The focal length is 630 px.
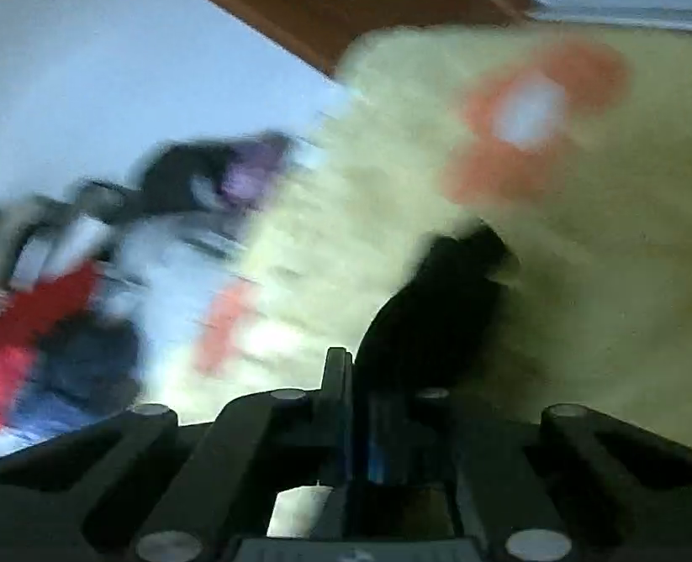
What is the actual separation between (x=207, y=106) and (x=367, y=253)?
213.0cm

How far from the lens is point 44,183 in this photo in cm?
222.4

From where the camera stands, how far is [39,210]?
2185 millimetres

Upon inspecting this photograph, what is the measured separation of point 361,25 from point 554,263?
2.239 meters

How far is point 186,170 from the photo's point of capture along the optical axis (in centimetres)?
219.6

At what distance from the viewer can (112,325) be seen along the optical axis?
190.4 cm

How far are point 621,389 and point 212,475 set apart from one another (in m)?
0.093

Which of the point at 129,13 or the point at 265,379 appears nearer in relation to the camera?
the point at 265,379

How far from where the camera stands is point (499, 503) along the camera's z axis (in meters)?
0.066

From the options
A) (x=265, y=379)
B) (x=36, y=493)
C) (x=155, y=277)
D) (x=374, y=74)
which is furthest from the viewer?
(x=155, y=277)

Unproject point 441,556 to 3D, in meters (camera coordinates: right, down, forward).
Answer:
(0.009, 0.028, 0.058)

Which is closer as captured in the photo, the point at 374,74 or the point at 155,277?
the point at 374,74

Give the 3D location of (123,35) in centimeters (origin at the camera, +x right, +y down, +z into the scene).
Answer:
(-83.5, -89.1, 208.7)

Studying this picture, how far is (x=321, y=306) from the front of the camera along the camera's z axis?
29.8 cm

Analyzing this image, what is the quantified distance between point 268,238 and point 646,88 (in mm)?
309

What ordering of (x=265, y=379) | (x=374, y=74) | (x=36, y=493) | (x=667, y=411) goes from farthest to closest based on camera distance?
(x=374, y=74)
(x=265, y=379)
(x=667, y=411)
(x=36, y=493)

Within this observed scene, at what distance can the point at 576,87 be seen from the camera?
0.189m

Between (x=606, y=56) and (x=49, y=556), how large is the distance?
0.197m

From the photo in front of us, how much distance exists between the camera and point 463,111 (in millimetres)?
254

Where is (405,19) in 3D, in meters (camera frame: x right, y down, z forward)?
(0.224, -0.984, 2.213)

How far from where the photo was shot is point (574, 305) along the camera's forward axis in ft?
0.493

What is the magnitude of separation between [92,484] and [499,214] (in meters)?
0.160

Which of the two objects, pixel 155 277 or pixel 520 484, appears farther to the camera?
pixel 155 277
